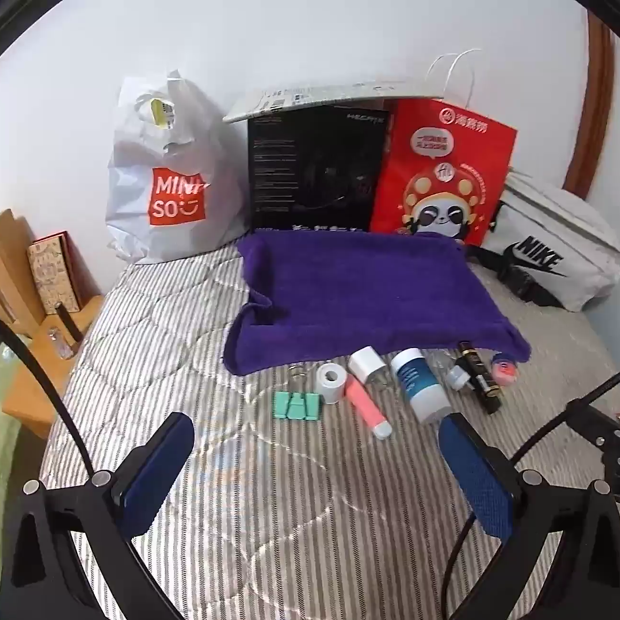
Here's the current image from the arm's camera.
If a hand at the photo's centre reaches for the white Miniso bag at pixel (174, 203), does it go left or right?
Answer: left
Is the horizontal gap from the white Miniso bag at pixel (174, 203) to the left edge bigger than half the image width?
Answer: no
